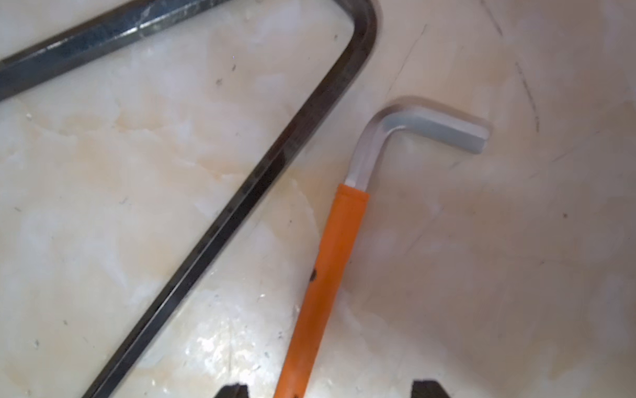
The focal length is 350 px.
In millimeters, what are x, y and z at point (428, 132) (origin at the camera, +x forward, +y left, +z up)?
(125, -39, 22)

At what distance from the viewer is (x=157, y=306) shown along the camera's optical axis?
0.13m

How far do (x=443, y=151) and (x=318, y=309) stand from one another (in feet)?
0.23

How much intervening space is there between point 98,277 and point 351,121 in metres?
0.11

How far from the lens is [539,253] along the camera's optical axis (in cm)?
12.2

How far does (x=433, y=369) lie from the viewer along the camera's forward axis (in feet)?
0.41

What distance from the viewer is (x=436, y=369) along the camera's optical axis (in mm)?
124

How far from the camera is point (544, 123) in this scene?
0.404 ft

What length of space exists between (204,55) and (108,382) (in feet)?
0.40

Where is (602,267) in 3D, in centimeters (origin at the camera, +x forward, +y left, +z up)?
(12.0, -10.0, -2.2)

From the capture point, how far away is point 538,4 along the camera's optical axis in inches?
4.89

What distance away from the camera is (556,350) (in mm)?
121

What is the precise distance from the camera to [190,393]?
13.2 centimetres

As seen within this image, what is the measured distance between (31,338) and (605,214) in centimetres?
21.8

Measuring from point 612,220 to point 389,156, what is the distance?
0.263 feet

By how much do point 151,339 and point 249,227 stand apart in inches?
2.14

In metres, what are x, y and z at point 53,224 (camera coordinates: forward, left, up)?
(0.137, 0.102, -0.009)

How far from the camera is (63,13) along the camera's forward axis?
0.14 metres
